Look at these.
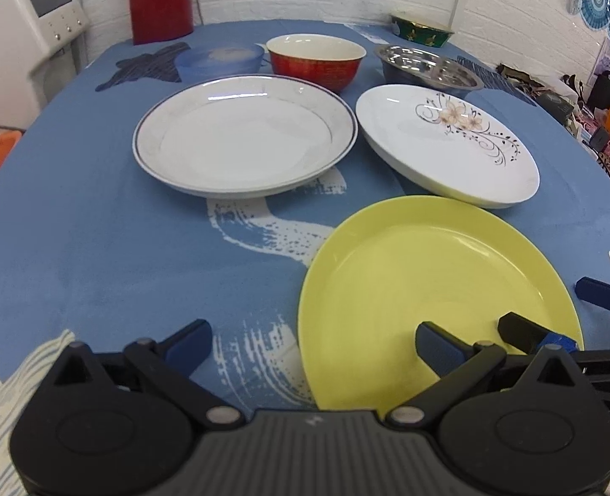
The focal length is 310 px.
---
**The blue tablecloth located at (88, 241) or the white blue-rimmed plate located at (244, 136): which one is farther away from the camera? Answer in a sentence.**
The more distant is the white blue-rimmed plate.

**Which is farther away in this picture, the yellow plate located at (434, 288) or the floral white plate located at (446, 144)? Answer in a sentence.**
I think the floral white plate.

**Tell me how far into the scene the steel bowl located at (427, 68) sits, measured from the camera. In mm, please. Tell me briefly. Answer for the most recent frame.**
Around 354 mm.

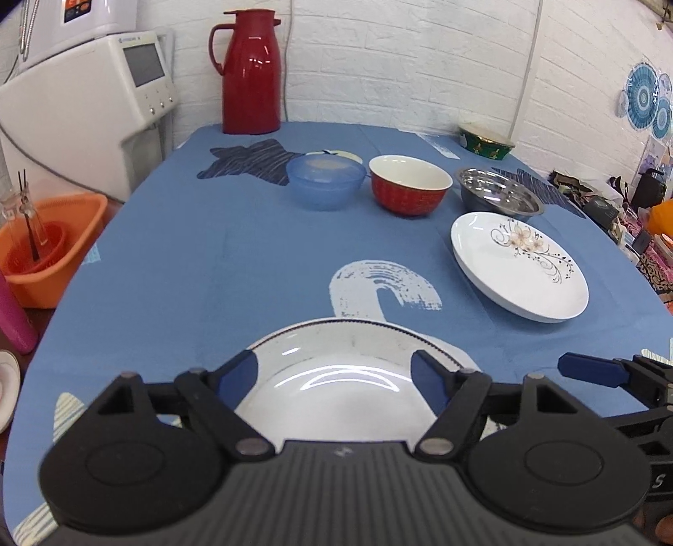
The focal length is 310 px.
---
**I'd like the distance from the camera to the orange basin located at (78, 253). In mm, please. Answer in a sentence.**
It's 387 mm away.

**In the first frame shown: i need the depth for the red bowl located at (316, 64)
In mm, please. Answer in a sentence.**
It's about 265 mm away.

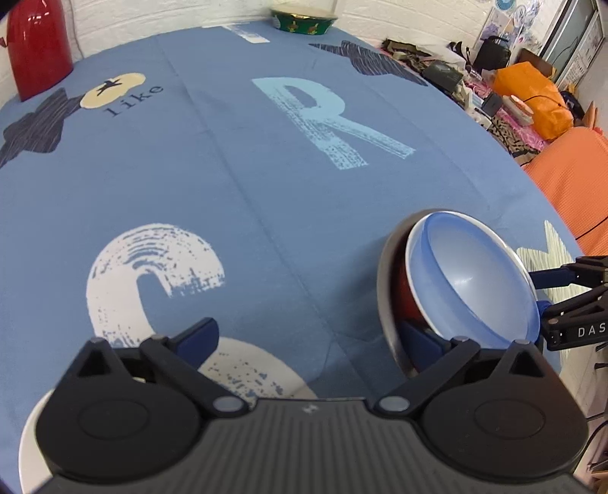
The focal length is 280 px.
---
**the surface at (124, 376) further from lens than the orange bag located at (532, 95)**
No

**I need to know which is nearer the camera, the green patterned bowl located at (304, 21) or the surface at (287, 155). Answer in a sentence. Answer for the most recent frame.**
The closer one is the surface at (287, 155).

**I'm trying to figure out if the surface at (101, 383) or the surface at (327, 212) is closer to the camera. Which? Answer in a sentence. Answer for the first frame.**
It looks like the surface at (101, 383) is nearer.

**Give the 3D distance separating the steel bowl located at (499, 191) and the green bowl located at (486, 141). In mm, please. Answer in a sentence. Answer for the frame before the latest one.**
It's about 309 mm.

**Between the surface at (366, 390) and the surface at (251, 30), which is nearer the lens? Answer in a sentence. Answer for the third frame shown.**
The surface at (366, 390) is closer.

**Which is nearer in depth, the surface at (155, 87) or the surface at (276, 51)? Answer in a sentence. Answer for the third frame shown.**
The surface at (155, 87) is closest.

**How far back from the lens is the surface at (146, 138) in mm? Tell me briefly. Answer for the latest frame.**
Roughly 233 mm.

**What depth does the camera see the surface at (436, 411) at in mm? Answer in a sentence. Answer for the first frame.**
It's about 59 mm away.

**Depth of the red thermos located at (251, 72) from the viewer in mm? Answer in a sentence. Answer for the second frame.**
The depth is 531 mm.

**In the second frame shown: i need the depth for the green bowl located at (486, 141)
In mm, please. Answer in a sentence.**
That's 661 mm.

